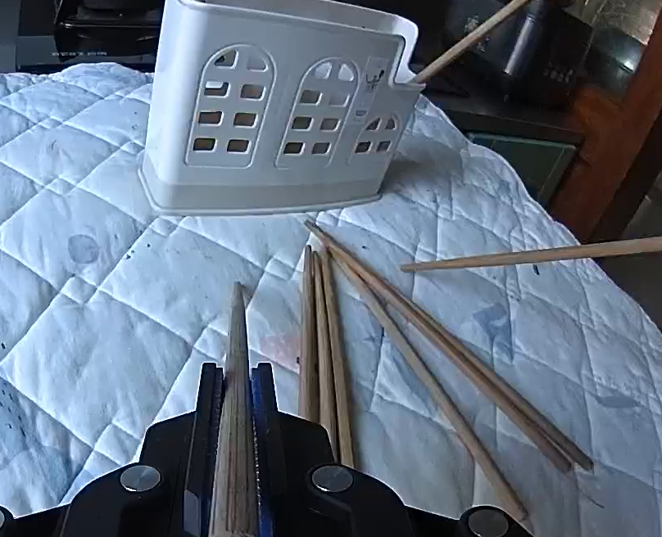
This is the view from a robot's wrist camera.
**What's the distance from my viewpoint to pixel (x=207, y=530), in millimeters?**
69

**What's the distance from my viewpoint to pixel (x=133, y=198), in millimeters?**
321

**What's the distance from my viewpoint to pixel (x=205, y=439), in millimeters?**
90

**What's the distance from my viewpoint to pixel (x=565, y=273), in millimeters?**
442

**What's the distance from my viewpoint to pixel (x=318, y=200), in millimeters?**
381

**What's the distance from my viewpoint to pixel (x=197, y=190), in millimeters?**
320

